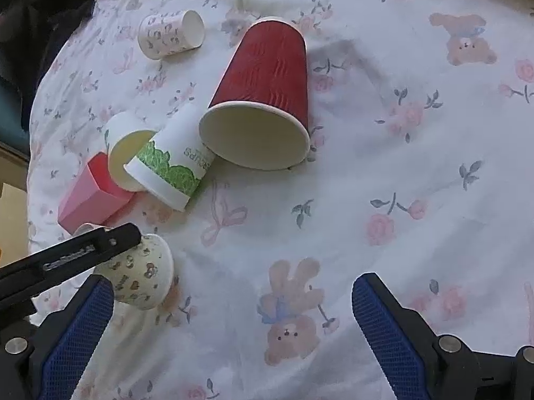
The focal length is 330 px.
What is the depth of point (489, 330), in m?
0.138
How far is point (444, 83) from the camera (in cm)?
20.6
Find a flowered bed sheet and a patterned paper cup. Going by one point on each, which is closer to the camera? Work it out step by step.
Flowered bed sheet: at (488, 160), depth ≈ 17.2 cm
Patterned paper cup: at (173, 162), depth ≈ 27.3 cm
Comparison: 17.2 < 27.3
Answer: flowered bed sheet
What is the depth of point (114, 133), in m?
0.327
